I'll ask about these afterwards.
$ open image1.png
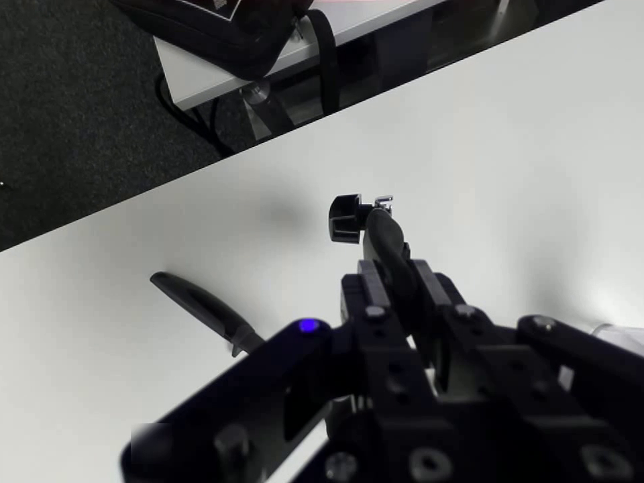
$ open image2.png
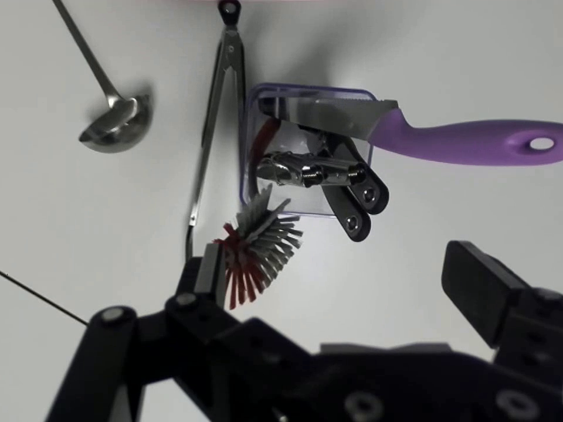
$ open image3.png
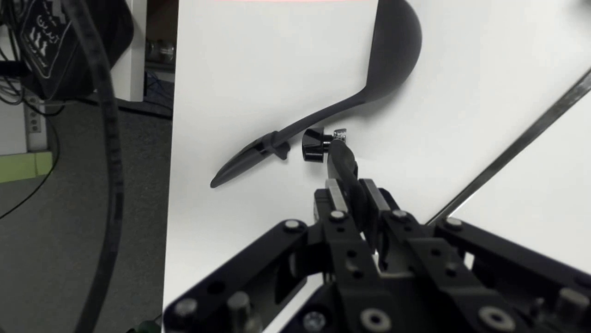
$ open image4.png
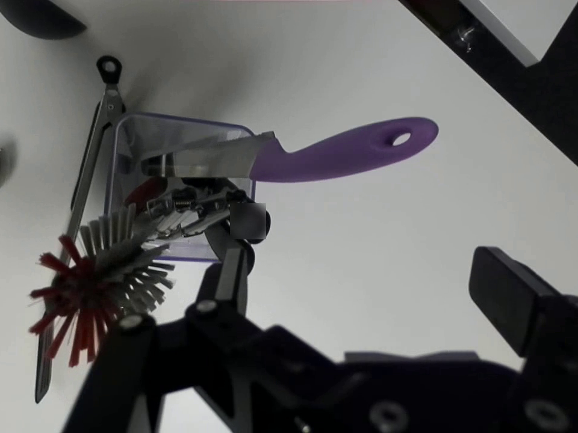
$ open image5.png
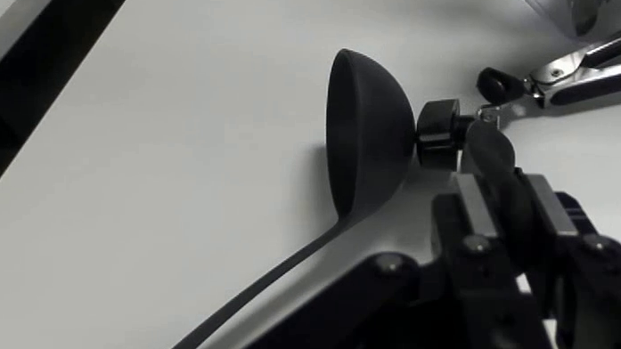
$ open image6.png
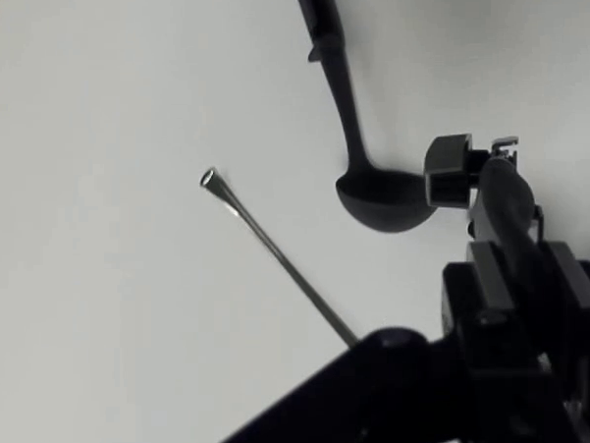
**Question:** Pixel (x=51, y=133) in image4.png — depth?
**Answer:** That's 42.5 centimetres.

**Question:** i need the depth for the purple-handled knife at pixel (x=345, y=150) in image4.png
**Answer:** About 24.1 centimetres.

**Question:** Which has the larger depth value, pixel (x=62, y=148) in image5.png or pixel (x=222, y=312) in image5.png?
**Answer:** Pixel (x=62, y=148) in image5.png, it's more distant.

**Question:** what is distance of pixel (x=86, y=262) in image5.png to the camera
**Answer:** It's 35.3 centimetres away.

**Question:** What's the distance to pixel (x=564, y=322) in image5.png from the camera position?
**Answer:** That's 12.4 centimetres.

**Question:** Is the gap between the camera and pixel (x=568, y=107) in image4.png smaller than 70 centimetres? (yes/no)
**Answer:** No

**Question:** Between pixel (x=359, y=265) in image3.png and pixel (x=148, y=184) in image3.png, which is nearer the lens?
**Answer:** That's pixel (x=359, y=265) in image3.png.

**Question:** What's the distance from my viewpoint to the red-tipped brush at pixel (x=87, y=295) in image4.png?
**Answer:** Close to 21.3 centimetres.

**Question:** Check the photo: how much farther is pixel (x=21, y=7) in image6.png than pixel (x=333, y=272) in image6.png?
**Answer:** 18.3 centimetres farther.

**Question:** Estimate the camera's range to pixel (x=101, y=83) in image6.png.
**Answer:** 76.4 centimetres or so.

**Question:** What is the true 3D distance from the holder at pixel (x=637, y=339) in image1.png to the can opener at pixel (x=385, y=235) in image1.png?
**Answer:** Just about 35.5 centimetres.

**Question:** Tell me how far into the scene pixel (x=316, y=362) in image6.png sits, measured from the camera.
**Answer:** It's roughly 64.8 centimetres from the lens.

